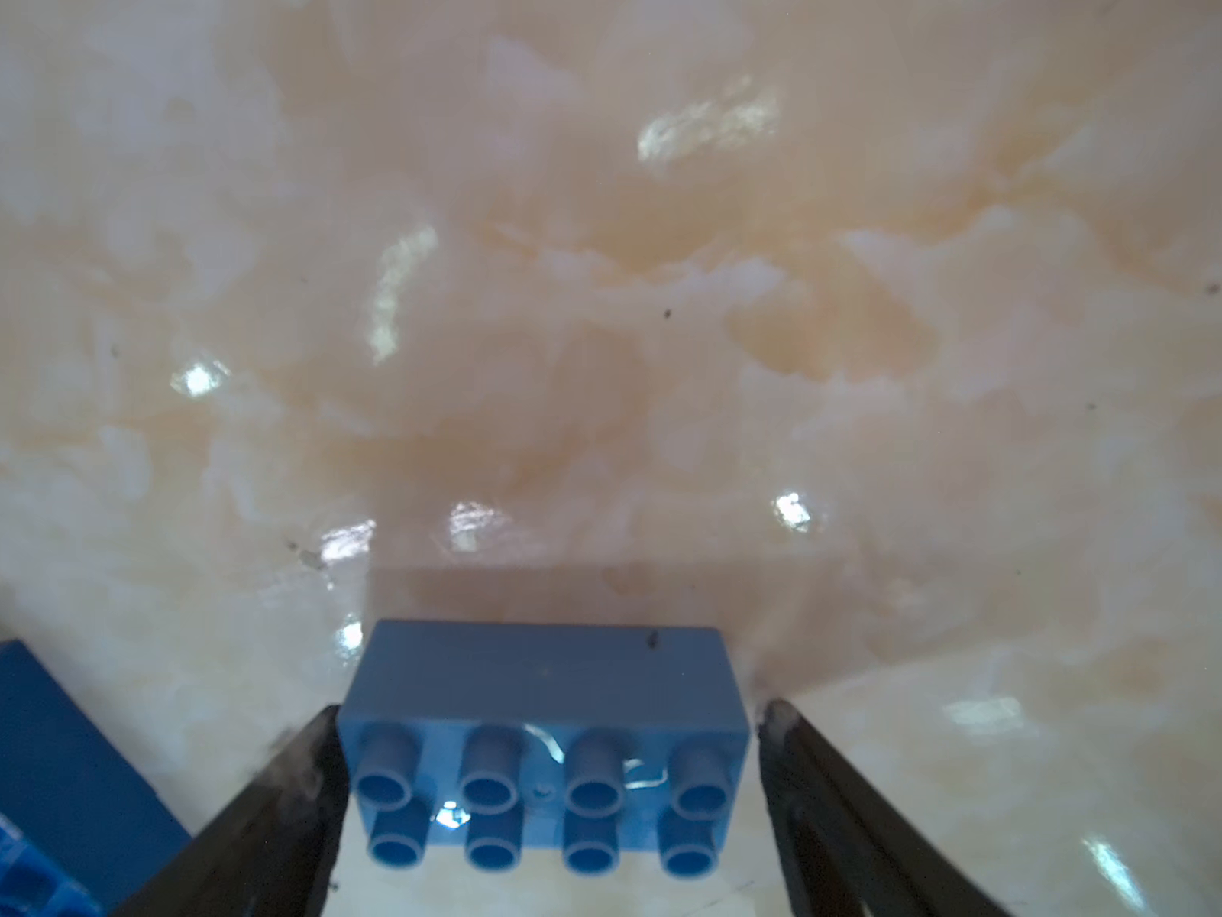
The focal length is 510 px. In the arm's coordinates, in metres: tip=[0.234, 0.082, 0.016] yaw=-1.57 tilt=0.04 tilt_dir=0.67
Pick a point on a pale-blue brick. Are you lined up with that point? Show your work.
Pale-blue brick: at (541, 675)
Where the gripper would land: (552, 737)
Offset right in the image ≈ -0.002 m
Offset up in the image ≈ 0.018 m
Image right, in the arm's axes = (cos(yaw), sin(yaw)) = (cos(-1.57), sin(-1.57)) = (0.001, -1.000)
Image up, in the arm's axes = (-sin(yaw), cos(yaw)) = (1.000, 0.001)
Move = offset right · image right + offset up · image up = -0.002 · (0.001, -1.000) + 0.018 · (1.000, 0.001) = (0.018, 0.002) m
Target = tip + move = (0.234, 0.082) + (0.018, 0.002) = (0.252, 0.084) m
Length of the move = √(0.018² + 0.002²) = 0.018 m
Lined up (within 0.02 m)? 0.018 < 0.02, so yes
